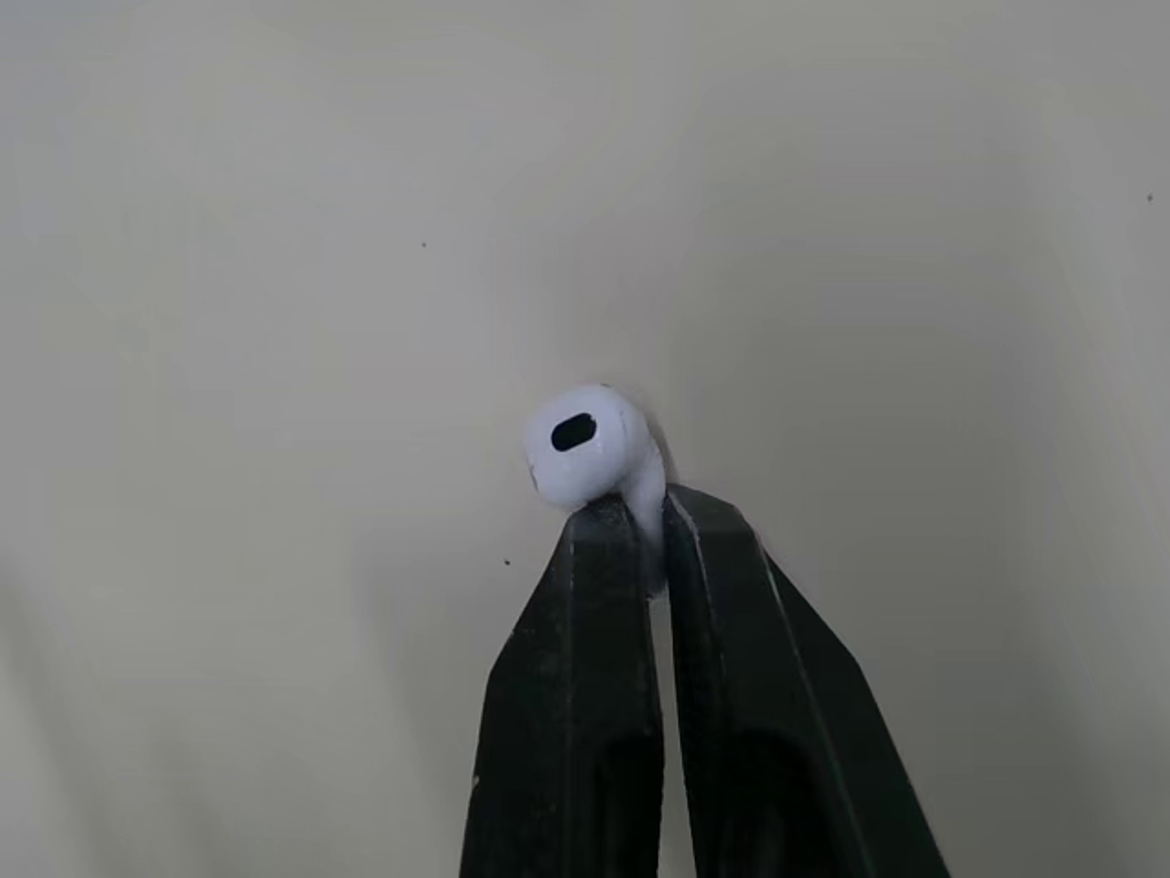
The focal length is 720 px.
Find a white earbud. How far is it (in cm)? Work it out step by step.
Location: (591, 447)
Opposite edges: (529, 423), (664, 481)
Apparent size = √((664 - 529)² + (481 - 423)²) = 147 px
Actual size ≈ 2.0 cm
Depth = focal length × actual size / apparent size = 720 × 2.0 / 147 = 9.8 cm
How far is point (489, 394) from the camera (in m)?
0.105
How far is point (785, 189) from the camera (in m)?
0.102
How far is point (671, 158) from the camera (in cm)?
10.3
